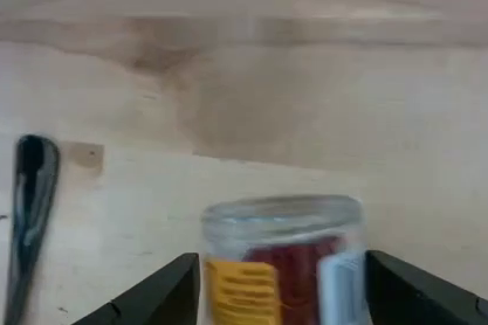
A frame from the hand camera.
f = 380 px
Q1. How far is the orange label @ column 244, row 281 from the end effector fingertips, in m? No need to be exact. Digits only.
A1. 0.03

